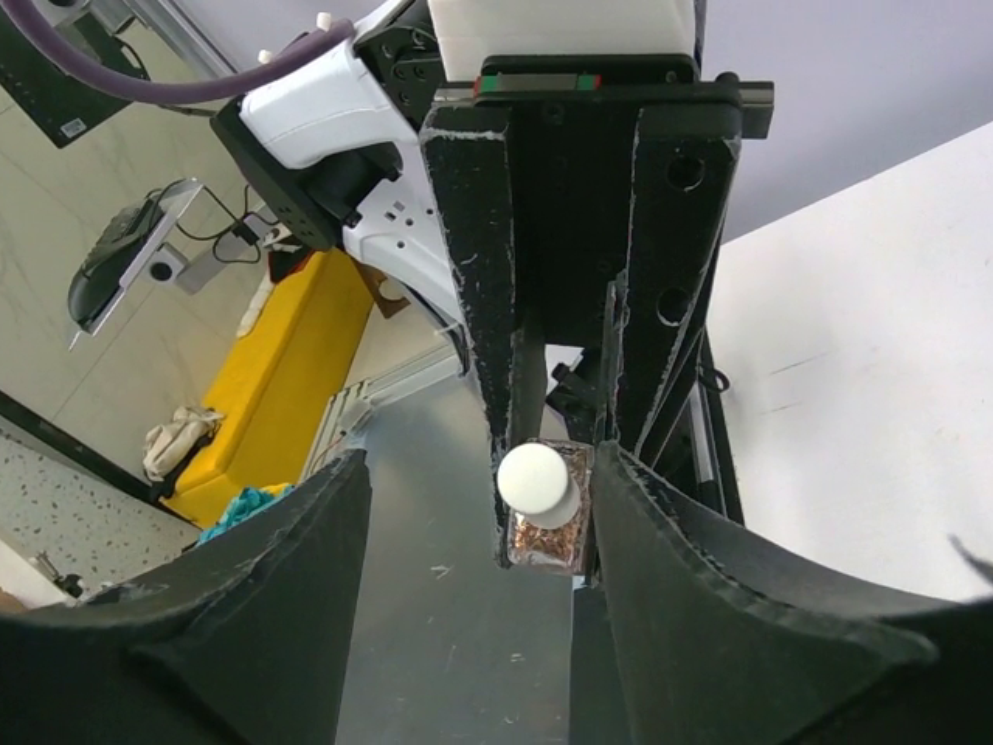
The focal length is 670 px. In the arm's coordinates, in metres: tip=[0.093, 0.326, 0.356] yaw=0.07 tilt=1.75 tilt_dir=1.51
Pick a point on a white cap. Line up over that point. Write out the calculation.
White cap: pixel (539, 489)
Going straight down, the gripper lands at: (544, 519)
Gap right in the image ≈ 0.009 m
Gap up in the image ≈ -0.009 m (measured parallel to the ground, though from here the point appears above the landing spot)
Image right, in the arm's axes = (cos(yaw), sin(yaw)) = (cos(0.07), sin(0.07)) = (0.998, 0.070)
Image up, in the arm's axes = (-sin(yaw), cos(yaw)) = (-0.070, 0.998)
Move = gap right × image right + gap up × image up = 0.009 × (0.998, 0.070) + (-0.009) × (-0.070, 0.998) = (0.010, -0.008) m
Target = tip + move = (0.093, 0.326) + (0.010, -0.008) = (0.103, 0.318) m
Length of the move = √(0.010² + (-0.008)²) = 0.013 m
Lined up already (within 0.02 m)? 0.013 < 0.02, so yes
